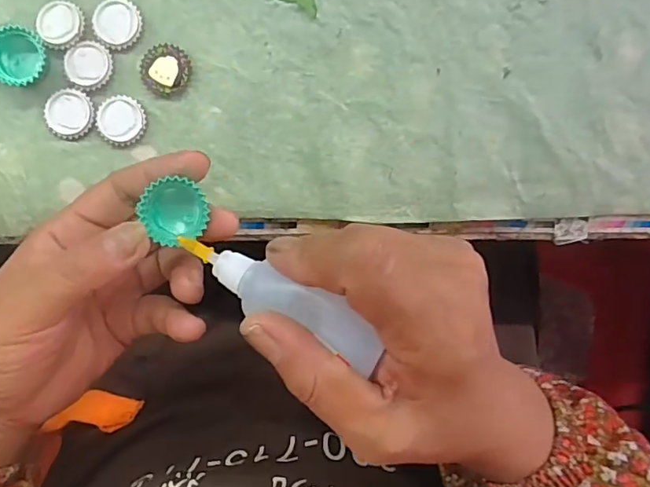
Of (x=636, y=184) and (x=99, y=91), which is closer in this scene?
(x=99, y=91)

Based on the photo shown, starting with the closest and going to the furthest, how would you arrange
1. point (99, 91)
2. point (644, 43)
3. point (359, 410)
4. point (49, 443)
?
point (359, 410), point (99, 91), point (644, 43), point (49, 443)

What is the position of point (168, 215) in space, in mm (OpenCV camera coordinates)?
(-76, -14, 244)

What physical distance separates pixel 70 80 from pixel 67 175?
5.4cm

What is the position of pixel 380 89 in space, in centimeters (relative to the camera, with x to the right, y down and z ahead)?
(3.1, -9.0, 30.0)

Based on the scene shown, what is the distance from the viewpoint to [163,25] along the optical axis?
284mm

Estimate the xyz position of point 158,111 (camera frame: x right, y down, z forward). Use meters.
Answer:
(-0.097, -0.076, 0.288)

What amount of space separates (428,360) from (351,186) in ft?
0.48

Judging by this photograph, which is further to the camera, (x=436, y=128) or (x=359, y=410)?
(x=436, y=128)

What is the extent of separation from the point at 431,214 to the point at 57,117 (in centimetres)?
22.1

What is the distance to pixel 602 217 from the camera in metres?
0.32

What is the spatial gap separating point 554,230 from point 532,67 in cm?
9.8

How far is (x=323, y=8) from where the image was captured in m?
0.29

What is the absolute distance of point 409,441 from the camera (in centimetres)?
19.5

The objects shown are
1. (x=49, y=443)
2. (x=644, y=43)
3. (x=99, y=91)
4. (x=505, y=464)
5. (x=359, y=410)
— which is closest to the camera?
(x=359, y=410)

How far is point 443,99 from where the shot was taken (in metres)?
0.30

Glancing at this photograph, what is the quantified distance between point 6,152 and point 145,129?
3.17 inches

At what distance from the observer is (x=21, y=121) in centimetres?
27.8

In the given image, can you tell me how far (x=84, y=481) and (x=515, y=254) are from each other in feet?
1.42

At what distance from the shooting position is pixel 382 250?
0.17 meters

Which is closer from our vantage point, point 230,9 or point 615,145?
point 230,9

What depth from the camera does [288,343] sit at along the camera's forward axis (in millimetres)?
191

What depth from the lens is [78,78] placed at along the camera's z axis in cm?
27.7
